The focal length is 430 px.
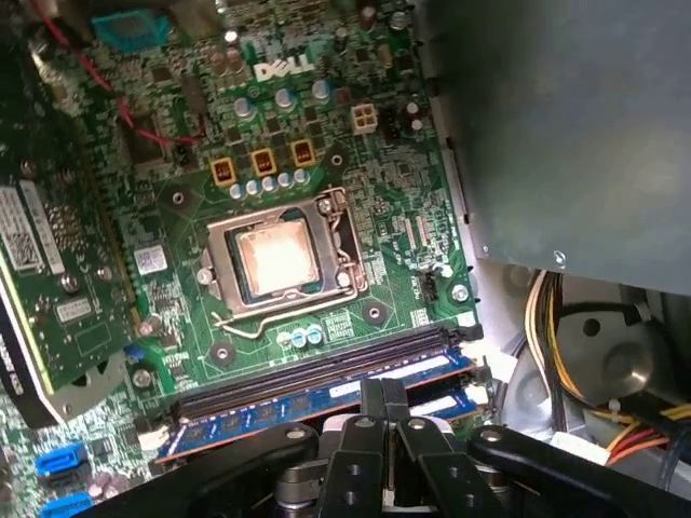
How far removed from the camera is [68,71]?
0.18m

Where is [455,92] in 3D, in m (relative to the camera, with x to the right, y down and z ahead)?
(0.050, -0.078, 0.194)

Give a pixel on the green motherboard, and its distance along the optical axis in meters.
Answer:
[356, 162], 0.200 meters

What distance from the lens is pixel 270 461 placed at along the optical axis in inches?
3.82

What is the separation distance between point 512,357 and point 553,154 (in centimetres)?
12.0

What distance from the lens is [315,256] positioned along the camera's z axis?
19.8 cm

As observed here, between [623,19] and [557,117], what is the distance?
0.03m

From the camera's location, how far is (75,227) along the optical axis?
15.9cm

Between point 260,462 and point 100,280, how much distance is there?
0.373 feet

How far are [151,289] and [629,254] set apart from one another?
0.610 feet

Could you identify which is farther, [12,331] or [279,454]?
[12,331]

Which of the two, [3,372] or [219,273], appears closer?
[3,372]

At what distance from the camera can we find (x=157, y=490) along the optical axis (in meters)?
0.08

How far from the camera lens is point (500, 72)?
15.2 centimetres

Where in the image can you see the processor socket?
[282,260]

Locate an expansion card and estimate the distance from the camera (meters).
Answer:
[54, 260], 0.143 meters

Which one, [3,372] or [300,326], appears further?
[300,326]

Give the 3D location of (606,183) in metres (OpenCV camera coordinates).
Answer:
(0.070, -0.021, 0.113)

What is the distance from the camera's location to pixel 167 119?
191 millimetres

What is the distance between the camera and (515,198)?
164 mm
